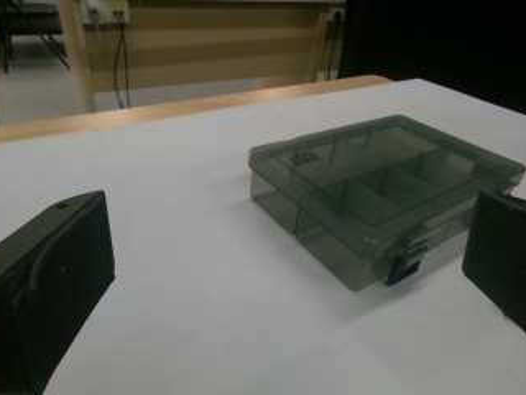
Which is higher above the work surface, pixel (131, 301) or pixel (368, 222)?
Pixel (368, 222)
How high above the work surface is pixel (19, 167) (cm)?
0.0 centimeters
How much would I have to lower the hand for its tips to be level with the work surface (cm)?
11.4 centimeters
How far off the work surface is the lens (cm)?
17.8 centimeters
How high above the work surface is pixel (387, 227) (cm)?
4.4 centimeters
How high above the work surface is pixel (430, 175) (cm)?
2.9 centimeters
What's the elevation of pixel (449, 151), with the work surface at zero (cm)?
3.8 centimeters
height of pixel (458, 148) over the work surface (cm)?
4.4 centimeters
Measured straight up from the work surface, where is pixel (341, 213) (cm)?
4.3 centimeters
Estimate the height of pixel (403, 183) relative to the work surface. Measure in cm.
3.6 centimeters
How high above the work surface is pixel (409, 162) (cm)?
3.8 centimeters
